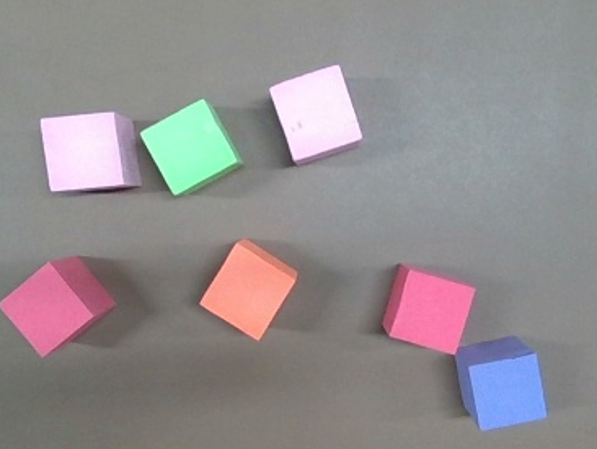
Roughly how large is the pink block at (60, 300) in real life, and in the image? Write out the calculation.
Real size ≈ 7.5 cm
Opposite edges: (21, 332), (91, 276)
Size in pixels = √((91 - 21)² + (332 - 276)²) = 90 px
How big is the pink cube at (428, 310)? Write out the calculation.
Real size ≈ 6.6 cm
Opposite edges: (390, 299), (465, 321)
Size in pixels = √((465 - 390)² + (321 - 299)²) = 78 px
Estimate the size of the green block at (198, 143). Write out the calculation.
Real size ≈ 6.2 cm
Opposite edges: (158, 166), (224, 130)
Size in pixels = √((224 - 158)² + (166 - 130)²) = 75 px
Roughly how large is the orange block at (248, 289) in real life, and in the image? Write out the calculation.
Real size ≈ 6.8 cm
Opposite edges: (228, 322), (270, 255)
Size in pixels = √((270 - 228)² + (322 - 255)²) = 79 px
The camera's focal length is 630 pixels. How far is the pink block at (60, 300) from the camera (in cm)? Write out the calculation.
Depth = focal length · real size / size in pixels = 630 · 7.5 / 90 = 52.5 cm
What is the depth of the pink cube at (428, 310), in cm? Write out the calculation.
Depth = focal length · real size / size in pixels = 630 · 6.6 / 78 = 53.3 cm
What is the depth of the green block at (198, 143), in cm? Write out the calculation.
Depth = focal length · real size / size in pixels = 630 · 6.2 / 75 = 52.1 cm
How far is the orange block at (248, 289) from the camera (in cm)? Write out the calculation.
Depth = focal length · real size / size in pixels = 630 · 6.8 / 79 = 54.2 cm
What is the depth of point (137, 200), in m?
0.58
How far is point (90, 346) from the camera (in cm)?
60.2
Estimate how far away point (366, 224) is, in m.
0.58
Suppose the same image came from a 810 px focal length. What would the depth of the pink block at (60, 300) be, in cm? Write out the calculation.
Depth = focal length · real size / size in pixels = 810 · 7.5 / 90 = 67.5 cm
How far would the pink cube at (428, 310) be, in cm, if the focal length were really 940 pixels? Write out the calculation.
Depth = focal length · real size / size in pixels = 940 · 6.6 / 78 = 79.5 cm
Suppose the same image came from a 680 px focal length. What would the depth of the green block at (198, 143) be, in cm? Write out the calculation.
Depth = focal length · real size / size in pixels = 680 · 6.2 / 75 = 56.2 cm
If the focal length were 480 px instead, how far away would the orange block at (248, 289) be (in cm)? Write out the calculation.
Depth = focal length · real size / size in pixels = 480 · 6.8 / 79 = 41.3 cm
